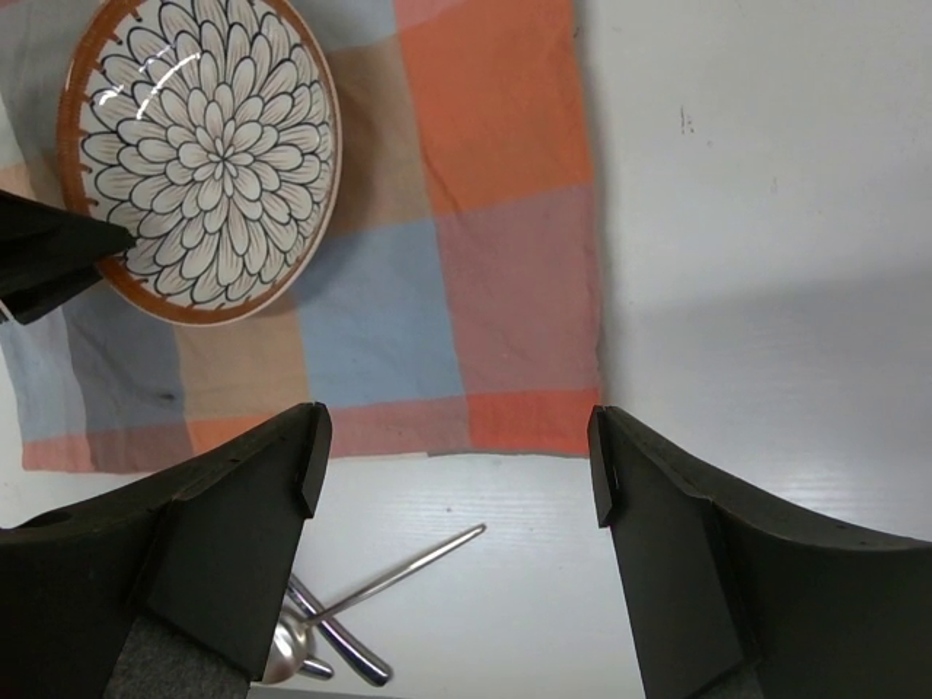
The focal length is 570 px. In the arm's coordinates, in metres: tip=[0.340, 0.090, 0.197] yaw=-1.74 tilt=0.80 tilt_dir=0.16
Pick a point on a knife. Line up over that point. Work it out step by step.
Knife: pixel (354, 651)
Going straight down, the gripper lands at: (570, 345)
Gap right in the picture ~ -0.150 m
Gap up in the picture ~ -0.223 m
Picture right, in the arm's axes = (cos(yaw), sin(yaw)) = (cos(-1.74), sin(-1.74)) = (-0.168, -0.986)
Picture up, in the arm's axes = (-sin(yaw), cos(yaw)) = (0.986, -0.168)
Move = gap right * picture right + gap up * picture up = -0.150 * (-0.168, -0.986) + (-0.223) * (0.986, -0.168) = (-0.195, 0.185) m
Target = tip + move = (0.340, 0.090) + (-0.195, 0.185) = (0.145, 0.275) m
Distance to move = sqrt((-0.195)**2 + 0.185**2) = 0.269 m
Lined up to begin with (within 0.02 m)? 0.269 >= 0.02, so no
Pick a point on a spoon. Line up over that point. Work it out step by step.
Spoon: pixel (293, 656)
Going straight down, the gripper lands at: (570, 345)
Gap right in the picture ~ -0.191 m
Gap up in the picture ~ -0.228 m
Picture right, in the arm's axes = (cos(yaw), sin(yaw)) = (cos(-1.74), sin(-1.74)) = (-0.168, -0.986)
Picture up, in the arm's axes = (-sin(yaw), cos(yaw)) = (0.986, -0.168)
Move = gap right * picture right + gap up * picture up = -0.191 * (-0.168, -0.986) + (-0.228) * (0.986, -0.168) = (-0.193, 0.227) m
Target = tip + move = (0.340, 0.090) + (-0.193, 0.227) = (0.147, 0.317) m
Distance to move = sqrt((-0.193)**2 + 0.227**2) = 0.298 m
Lined up to begin with (within 0.02 m)? 0.298 >= 0.02, so no
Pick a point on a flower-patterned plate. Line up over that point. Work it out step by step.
Flower-patterned plate: pixel (204, 153)
Going straight down, the gripper lands at: (570, 345)
Gap right in the picture ~ -0.235 m
Gap up in the picture ~ 0.114 m
Picture right, in the arm's axes = (cos(yaw), sin(yaw)) = (cos(-1.74), sin(-1.74)) = (-0.168, -0.986)
Picture up, in the arm's axes = (-sin(yaw), cos(yaw)) = (0.986, -0.168)
Move = gap right * picture right + gap up * picture up = -0.235 * (-0.168, -0.986) + 0.114 * (0.986, -0.168) = (0.152, 0.213) m
Target = tip + move = (0.340, 0.090) + (0.152, 0.213) = (0.492, 0.303) m
Distance to move = sqrt(0.152**2 + 0.213**2) = 0.262 m
Lined up to begin with (within 0.02 m)? 0.262 >= 0.02, so no
